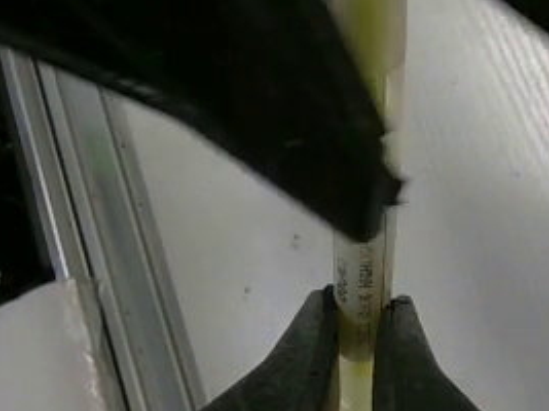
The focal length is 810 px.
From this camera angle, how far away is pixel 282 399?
0.094 metres

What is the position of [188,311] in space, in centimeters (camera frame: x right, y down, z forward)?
(-5.0, 6.3, 49.2)

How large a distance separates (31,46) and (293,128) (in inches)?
1.54

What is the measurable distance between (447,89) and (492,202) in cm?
7.0

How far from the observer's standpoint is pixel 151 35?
10.0 cm

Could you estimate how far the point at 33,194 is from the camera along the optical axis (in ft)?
1.804

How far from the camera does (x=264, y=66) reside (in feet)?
0.279

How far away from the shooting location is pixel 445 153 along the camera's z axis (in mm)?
436

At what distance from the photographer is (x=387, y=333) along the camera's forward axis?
11.9 centimetres

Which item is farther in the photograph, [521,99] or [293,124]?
[521,99]

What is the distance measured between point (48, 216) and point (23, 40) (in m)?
0.454

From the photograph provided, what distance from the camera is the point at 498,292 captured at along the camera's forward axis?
1.343ft

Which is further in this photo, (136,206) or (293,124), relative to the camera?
(136,206)

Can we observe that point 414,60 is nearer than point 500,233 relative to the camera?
No

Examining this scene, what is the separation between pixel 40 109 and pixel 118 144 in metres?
0.073

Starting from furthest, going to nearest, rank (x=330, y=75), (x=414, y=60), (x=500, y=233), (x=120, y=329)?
1. (x=120, y=329)
2. (x=414, y=60)
3. (x=500, y=233)
4. (x=330, y=75)

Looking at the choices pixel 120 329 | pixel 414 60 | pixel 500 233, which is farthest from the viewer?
pixel 120 329

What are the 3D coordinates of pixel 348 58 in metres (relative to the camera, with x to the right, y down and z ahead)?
(0.008, -0.015, 0.081)

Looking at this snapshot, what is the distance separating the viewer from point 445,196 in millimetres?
431

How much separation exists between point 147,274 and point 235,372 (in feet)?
0.283

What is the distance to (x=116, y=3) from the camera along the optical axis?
0.102 m

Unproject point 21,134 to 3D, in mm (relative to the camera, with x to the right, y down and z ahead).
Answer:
(-165, -47, 565)

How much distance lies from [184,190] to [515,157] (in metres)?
0.204
